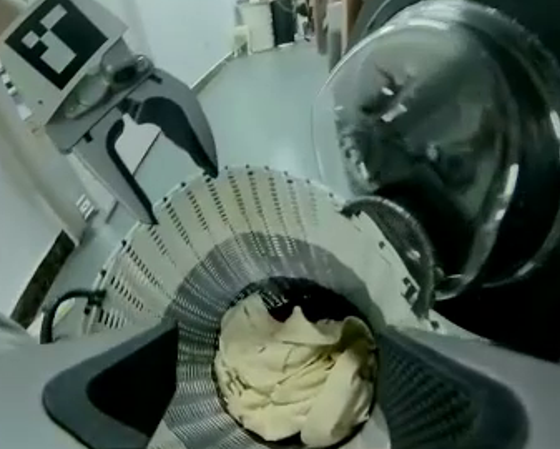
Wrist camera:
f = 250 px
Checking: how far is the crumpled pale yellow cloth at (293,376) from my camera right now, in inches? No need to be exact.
Roughly 16 in.
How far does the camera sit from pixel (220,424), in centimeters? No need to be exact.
Roughly 35 cm.
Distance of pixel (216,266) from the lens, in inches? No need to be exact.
Roughly 19 in.
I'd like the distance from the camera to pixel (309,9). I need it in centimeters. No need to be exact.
Roughly 307 cm.
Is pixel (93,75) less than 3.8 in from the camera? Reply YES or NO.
NO.
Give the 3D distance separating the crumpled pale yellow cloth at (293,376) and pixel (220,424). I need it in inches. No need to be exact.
Roughly 6 in.
